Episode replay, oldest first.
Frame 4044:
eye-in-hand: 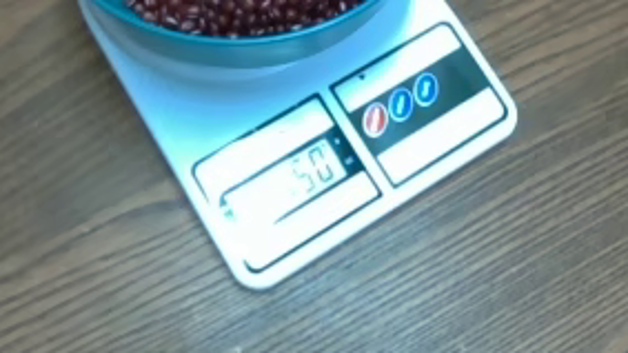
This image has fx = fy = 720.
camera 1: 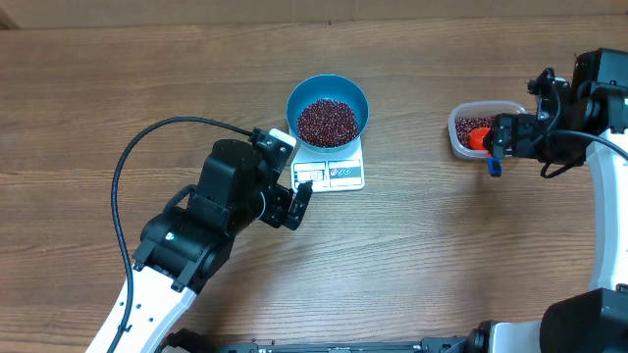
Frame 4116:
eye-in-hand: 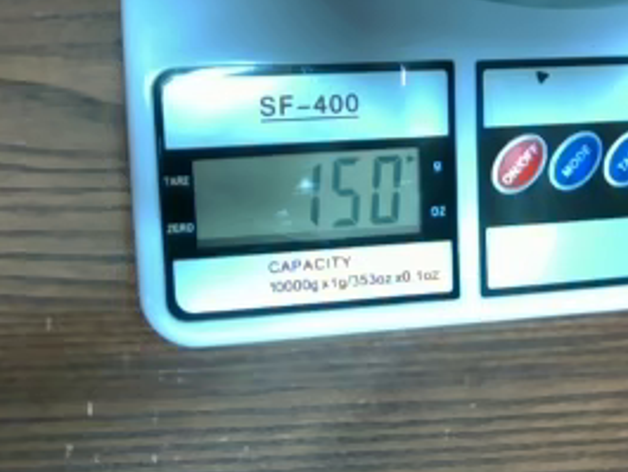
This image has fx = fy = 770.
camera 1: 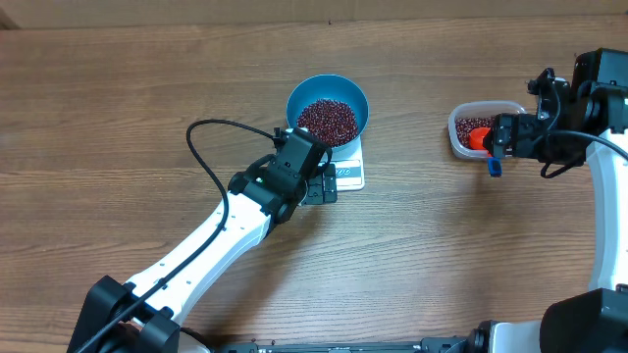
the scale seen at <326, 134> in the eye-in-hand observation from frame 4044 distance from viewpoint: 33 cm
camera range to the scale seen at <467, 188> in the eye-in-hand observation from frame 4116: 18 cm
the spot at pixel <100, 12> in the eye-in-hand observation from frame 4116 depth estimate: 19 cm
